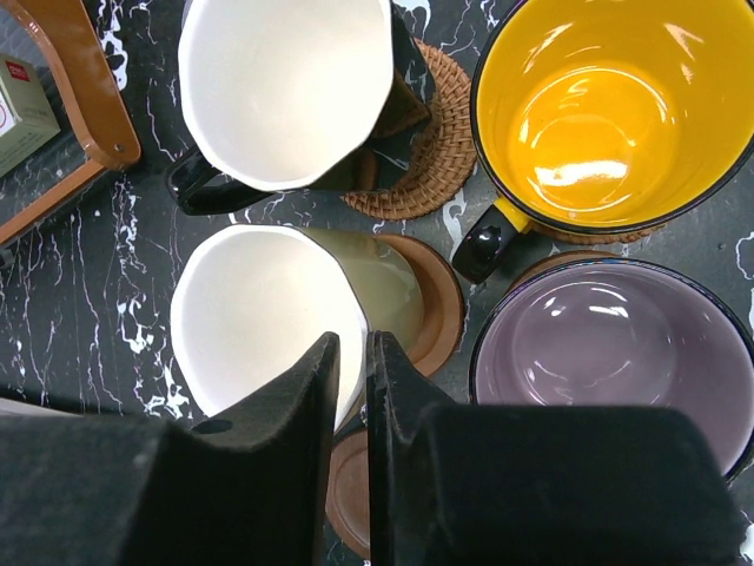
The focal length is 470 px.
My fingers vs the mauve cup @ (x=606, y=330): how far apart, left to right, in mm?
Right 121 mm
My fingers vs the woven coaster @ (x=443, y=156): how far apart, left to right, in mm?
Right 46 mm
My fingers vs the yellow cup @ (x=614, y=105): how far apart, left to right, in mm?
Right 120 mm
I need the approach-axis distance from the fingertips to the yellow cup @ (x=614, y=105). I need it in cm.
11.7 cm
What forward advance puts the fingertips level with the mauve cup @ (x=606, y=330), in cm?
4.3 cm
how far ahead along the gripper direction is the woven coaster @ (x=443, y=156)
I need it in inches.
5.2 in
